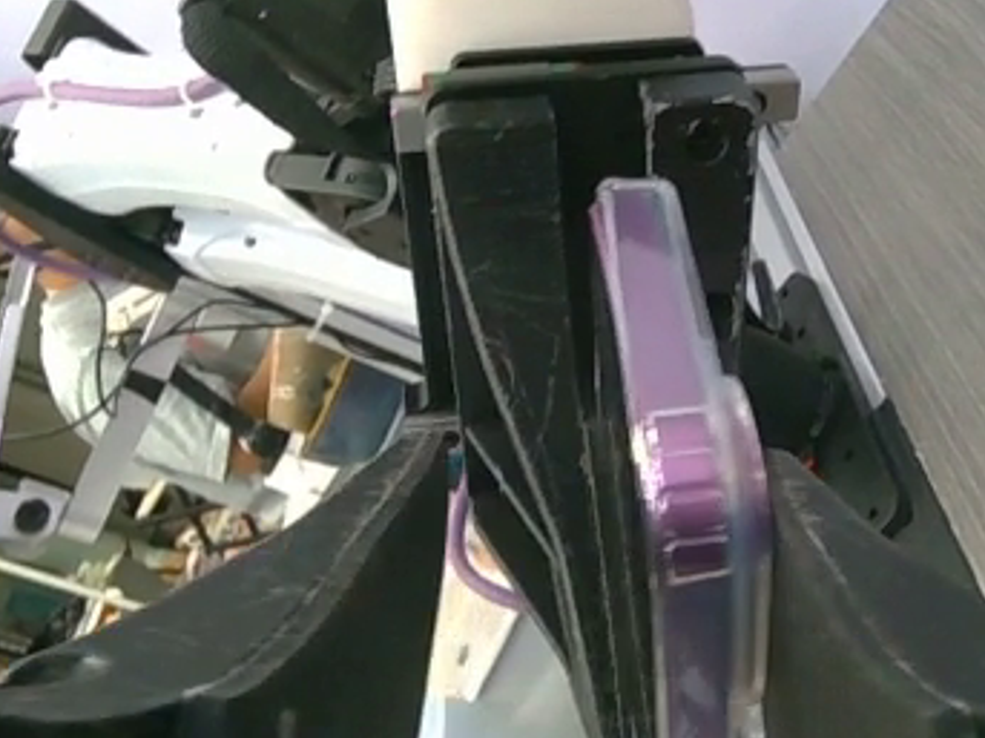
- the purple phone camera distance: 0.121 m
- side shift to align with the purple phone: 0.013 m right
